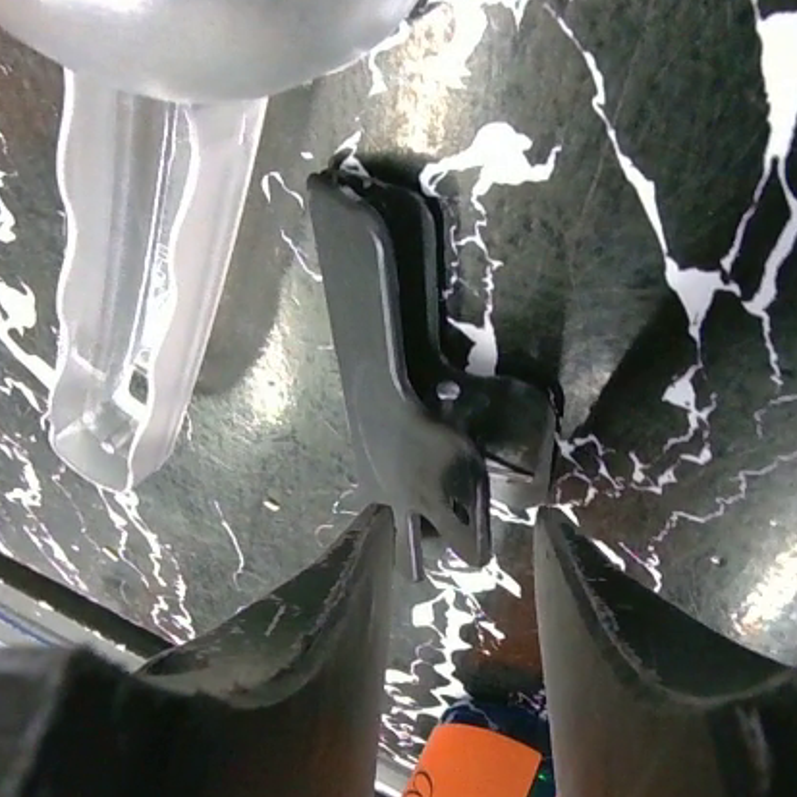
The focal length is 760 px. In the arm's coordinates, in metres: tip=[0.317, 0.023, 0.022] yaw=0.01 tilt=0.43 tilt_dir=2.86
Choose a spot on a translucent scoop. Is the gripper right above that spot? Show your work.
Translucent scoop: at (153, 172)
Where the gripper would land: (467, 525)
Error right in the picture ≈ -0.068 m
Error up in the picture ≈ 0.056 m
Picture right, in the arm's axes = (cos(yaw), sin(yaw)) = (cos(0.01), sin(0.01)) = (1.000, 0.010)
Picture up, in the arm's axes = (-sin(yaw), cos(yaw)) = (-0.010, 1.000)
Move = error right * picture right + error up * picture up = -0.068 * (1.000, 0.010) + 0.056 * (-0.010, 1.000) = (-0.069, 0.055) m
Target = tip + move = (0.317, 0.023) + (-0.069, 0.055) = (0.248, 0.078) m
Length of the move = sqrt((-0.069)^2 + 0.055^2) = 0.088 m
Lined up (within 0.02 m)? 0.088 >= 0.02, so no
